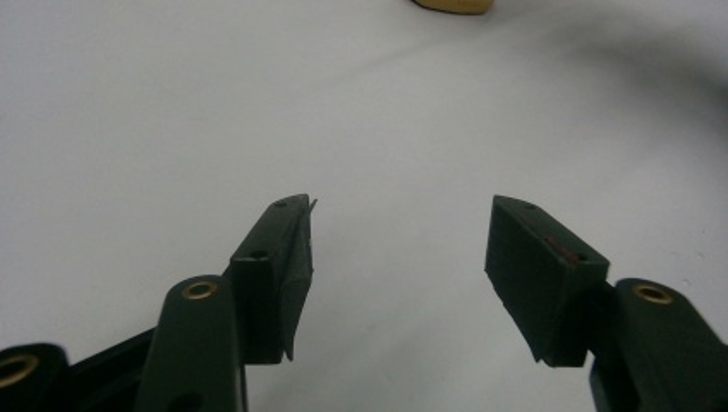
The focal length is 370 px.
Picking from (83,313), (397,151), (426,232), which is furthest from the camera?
(397,151)

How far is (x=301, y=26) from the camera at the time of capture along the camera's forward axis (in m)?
0.27

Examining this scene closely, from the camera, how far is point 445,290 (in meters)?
0.17

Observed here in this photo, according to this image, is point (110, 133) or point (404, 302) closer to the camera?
point (404, 302)

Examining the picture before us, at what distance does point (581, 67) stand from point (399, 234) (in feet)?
0.71

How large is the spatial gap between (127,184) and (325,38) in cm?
16.5

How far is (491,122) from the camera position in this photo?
9.51 inches

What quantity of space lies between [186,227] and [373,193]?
3.70 inches

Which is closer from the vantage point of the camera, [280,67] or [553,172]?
[553,172]

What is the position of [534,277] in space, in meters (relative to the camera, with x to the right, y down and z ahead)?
(0.037, 0.016, 0.081)

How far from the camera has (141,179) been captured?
0.19 meters

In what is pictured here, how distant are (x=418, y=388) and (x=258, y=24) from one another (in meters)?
0.26

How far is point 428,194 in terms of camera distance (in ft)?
0.67

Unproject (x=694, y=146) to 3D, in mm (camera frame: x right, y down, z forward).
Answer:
(225, -41, 252)

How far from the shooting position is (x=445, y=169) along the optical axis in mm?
215

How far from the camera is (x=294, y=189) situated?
195 millimetres

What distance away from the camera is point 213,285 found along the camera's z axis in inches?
2.77

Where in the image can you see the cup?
(454, 6)
